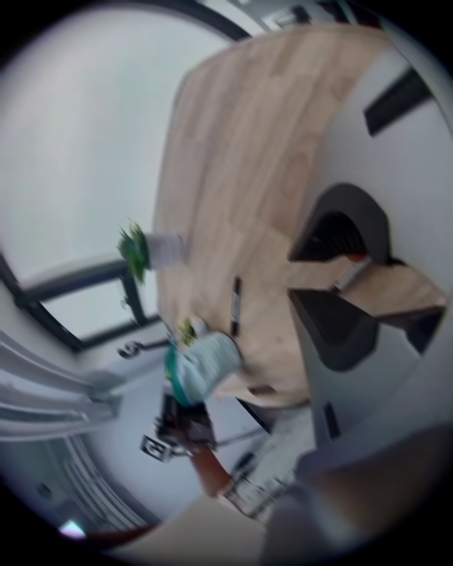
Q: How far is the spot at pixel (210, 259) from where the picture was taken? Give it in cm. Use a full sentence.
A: The spot at pixel (210, 259) has a depth from the camera of 28 cm.
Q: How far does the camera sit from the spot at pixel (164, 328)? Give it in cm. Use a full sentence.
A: The image puts the spot at pixel (164, 328) at a depth of 147 cm.
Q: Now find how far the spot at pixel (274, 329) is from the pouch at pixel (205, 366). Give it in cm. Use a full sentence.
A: The real-world distance between the pouch at pixel (205, 366) and the spot at pixel (274, 329) is approximately 16 cm.
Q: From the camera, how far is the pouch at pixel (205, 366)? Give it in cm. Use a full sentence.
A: The pouch at pixel (205, 366) is at a depth of 24 cm.
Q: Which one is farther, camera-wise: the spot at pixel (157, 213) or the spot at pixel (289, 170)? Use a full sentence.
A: Comparing how far the spot at pixel (157, 213) and the spot at pixel (289, 170) are from the camera, the farther is the spot at pixel (157, 213).
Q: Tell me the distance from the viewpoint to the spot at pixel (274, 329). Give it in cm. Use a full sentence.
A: The spot at pixel (274, 329) has a depth from the camera of 20 cm.
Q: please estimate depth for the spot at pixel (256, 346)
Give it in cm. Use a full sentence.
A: The z-distance from the camera to the spot at pixel (256, 346) is 24 cm.
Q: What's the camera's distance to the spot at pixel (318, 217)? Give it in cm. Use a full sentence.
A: In camera coordinates, the spot at pixel (318, 217) has a depth of 6 cm.
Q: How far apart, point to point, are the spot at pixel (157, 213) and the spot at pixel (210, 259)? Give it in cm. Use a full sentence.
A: The vector from the spot at pixel (157, 213) to the spot at pixel (210, 259) has a length of 36 cm.
